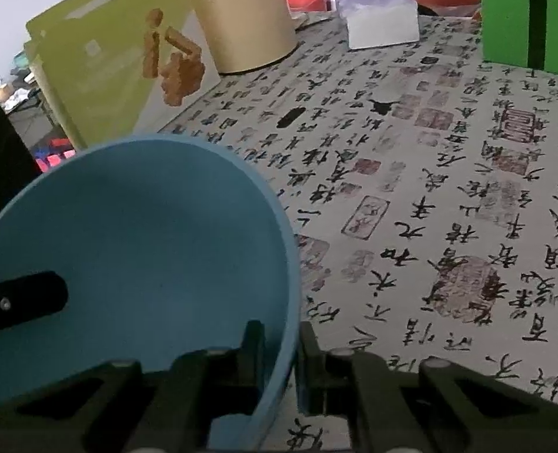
The difference in camera distance, the point at (481, 134) minus the bowl at pixel (136, 251), is 19.6 cm.
Looking at the point at (505, 305) and the point at (394, 73), the camera sits closer to the point at (505, 305).
Checking the point at (548, 201) against the point at (132, 251), the one with less depth is the point at (132, 251).
The camera sees the point at (192, 194) at a depth of 17.1 cm.
The bowl at pixel (136, 251) lies at a distance from the point at (548, 201) of about 31.1 cm.
The Euclidean distance from the point at (132, 251) to the point at (394, 73) measures 42.4 cm.
The point at (192, 194) lies at a distance from the point at (505, 305) of about 21.5 cm.
The distance from the camera to the point at (160, 70) comes out to 49.9 cm.
